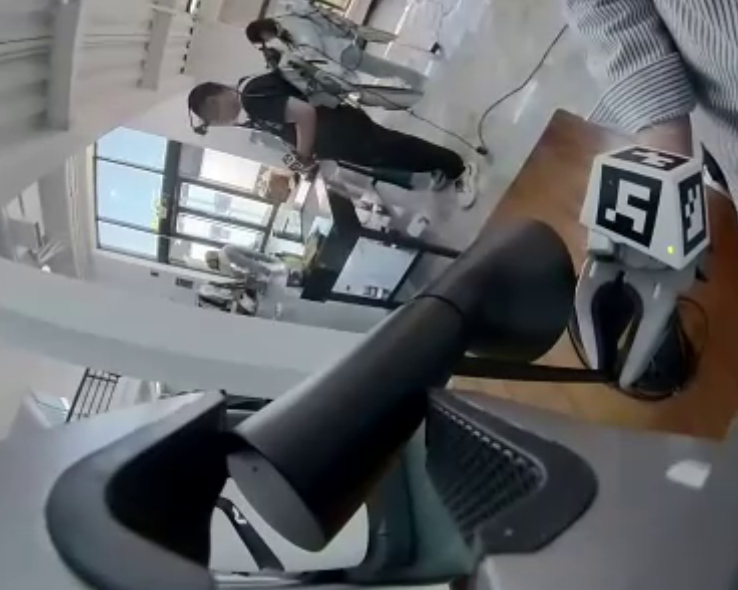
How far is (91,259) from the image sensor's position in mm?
5017

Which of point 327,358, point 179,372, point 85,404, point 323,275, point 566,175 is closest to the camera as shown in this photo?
point 566,175

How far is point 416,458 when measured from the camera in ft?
4.402

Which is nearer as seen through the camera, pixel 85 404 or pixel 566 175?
pixel 566 175

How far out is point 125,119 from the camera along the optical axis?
2.050 meters

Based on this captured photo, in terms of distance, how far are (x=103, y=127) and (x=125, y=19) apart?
49.30 inches

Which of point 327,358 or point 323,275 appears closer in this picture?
point 327,358

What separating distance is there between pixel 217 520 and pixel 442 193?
2.396m

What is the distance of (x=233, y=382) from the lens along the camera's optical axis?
98.9 centimetres

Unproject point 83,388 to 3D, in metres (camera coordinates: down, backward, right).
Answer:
(2.247, -4.740, -5.917)

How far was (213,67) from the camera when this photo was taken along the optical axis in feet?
13.708

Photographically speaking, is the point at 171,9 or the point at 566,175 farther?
the point at 171,9

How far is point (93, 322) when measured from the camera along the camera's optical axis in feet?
2.352

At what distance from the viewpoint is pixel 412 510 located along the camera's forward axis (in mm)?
1263

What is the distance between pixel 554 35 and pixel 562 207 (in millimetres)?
1906

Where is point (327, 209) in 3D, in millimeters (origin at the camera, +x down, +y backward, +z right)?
(-414, -1417, -196)

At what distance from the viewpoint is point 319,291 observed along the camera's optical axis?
1.579m

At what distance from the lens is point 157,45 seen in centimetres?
239.3

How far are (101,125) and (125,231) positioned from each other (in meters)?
4.645

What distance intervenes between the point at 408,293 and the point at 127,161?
20.970 feet

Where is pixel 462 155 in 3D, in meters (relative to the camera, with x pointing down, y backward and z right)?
(-1.035, -2.124, 0.732)

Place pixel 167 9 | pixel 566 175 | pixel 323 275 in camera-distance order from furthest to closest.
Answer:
pixel 167 9 > pixel 323 275 > pixel 566 175

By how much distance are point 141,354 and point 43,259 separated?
6459 mm
